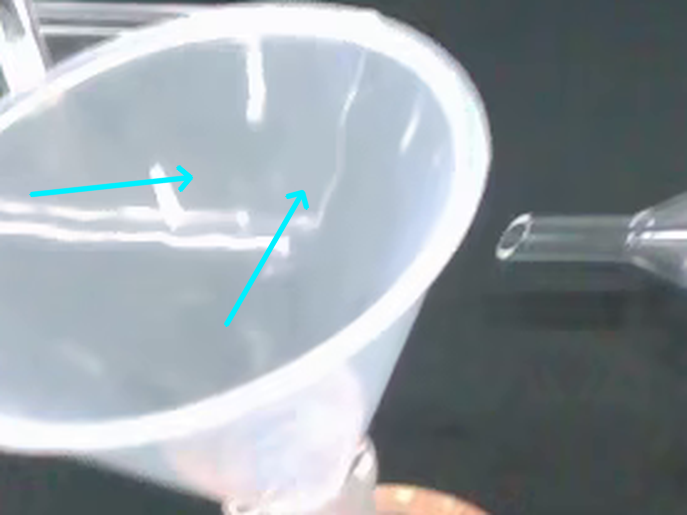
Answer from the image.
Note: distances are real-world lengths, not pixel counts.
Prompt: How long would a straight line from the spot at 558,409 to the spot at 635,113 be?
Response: 116 mm.

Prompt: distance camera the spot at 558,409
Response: 382 mm.

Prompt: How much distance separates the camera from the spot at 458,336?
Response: 403 mm.

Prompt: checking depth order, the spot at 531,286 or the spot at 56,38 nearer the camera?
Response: The spot at 531,286.

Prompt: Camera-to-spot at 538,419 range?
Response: 380 mm.

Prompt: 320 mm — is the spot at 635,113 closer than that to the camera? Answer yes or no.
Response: No.

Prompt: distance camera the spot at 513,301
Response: 409 mm.

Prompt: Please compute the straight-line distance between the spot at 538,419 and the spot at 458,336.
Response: 35 mm.

